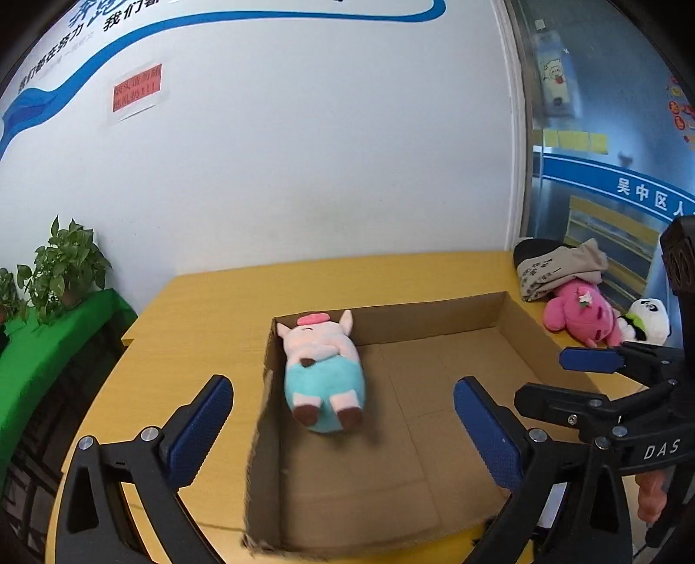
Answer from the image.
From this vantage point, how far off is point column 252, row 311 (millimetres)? 610 millimetres
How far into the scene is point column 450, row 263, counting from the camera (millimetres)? 829 millimetres
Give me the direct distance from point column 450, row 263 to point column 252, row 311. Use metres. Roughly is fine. 0.63 metres
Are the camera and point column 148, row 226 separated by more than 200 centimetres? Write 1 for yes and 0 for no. 0
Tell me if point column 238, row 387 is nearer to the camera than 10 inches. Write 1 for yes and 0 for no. 0
